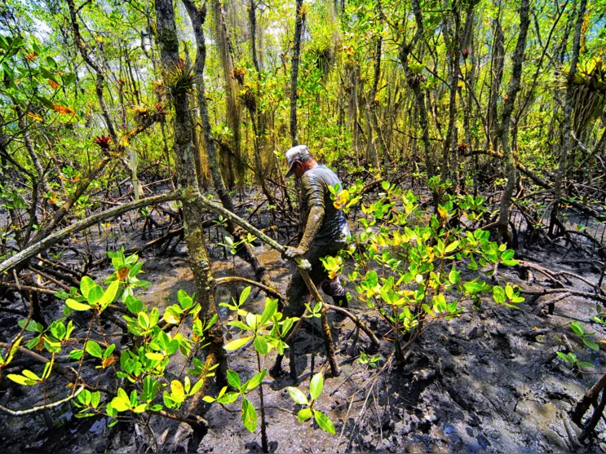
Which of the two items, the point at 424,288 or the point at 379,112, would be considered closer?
the point at 424,288

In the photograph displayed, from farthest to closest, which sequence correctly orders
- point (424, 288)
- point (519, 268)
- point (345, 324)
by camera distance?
1. point (519, 268)
2. point (345, 324)
3. point (424, 288)

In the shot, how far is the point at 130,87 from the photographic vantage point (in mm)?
7431

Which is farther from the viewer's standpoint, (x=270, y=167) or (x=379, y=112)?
(x=379, y=112)

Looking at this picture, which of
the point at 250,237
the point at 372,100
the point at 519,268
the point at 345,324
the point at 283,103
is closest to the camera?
the point at 250,237

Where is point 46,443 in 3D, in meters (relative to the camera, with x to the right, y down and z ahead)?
(-1.94, 1.64, 2.15)

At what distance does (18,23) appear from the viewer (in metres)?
4.16

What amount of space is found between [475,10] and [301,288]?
23.8 feet

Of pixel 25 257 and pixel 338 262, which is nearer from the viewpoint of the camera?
pixel 25 257

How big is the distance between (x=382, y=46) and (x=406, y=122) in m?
4.70

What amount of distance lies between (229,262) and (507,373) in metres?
4.50

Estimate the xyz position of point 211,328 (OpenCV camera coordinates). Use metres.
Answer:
(-0.67, 0.74, 2.09)

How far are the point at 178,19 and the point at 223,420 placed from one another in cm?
1296

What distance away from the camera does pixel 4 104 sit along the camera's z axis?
124 inches

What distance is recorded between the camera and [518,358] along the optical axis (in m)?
2.81

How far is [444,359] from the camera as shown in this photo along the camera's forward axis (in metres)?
2.80

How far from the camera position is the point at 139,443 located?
6.85ft

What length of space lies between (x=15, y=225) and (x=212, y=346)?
230 cm

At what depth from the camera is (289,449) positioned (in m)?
2.09

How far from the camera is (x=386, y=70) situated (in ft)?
38.8

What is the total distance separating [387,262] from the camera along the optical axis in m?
2.41

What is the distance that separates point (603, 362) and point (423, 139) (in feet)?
12.4

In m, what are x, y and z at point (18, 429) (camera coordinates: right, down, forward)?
(-2.28, 1.62, 2.26)
